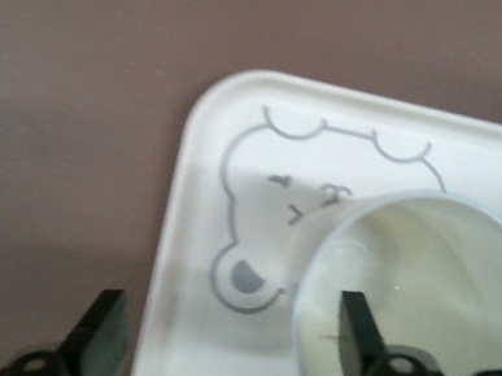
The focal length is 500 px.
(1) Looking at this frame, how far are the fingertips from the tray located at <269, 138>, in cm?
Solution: ~8.2cm
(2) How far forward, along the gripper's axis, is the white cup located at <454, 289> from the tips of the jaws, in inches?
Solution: ~1.2in
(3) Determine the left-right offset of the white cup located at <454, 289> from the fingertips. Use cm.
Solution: 8.5cm to the right
